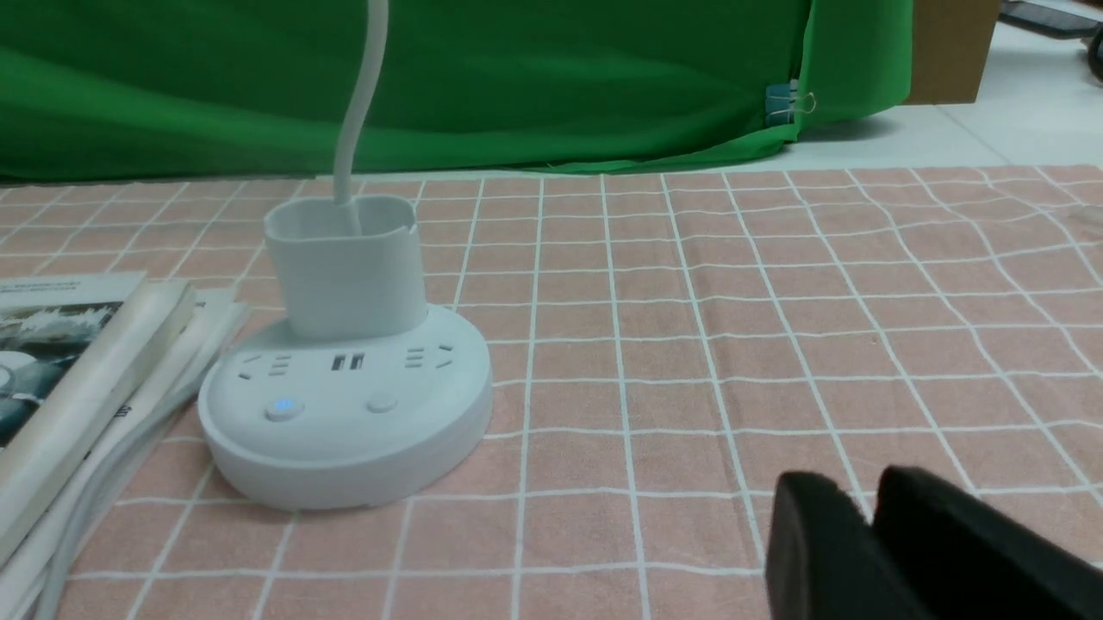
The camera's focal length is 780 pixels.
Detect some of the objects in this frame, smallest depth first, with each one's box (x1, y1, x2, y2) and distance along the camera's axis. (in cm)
- white cable: [34, 371, 206, 620]; 30.0 cm
- white cable: [333, 0, 389, 234]; 33.0 cm
- white round lamp base: [198, 305, 492, 510]; 34.0 cm
- magazine: [0, 273, 195, 564]; 37.4 cm
- green cloth: [0, 0, 912, 182]; 60.2 cm
- brown cardboard box: [906, 0, 1001, 104]; 73.0 cm

